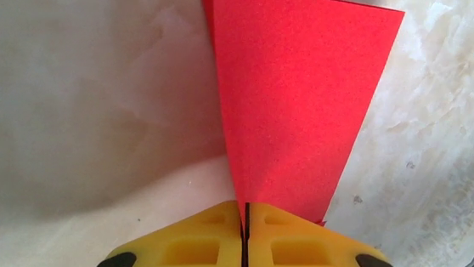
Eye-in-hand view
From the wrist camera view, is the paper at (300, 85) on the gripper's left side?
No
To point directly at the paper at (300, 85), which way does the arm need to shift in the wrist camera view, upward or downward?
up
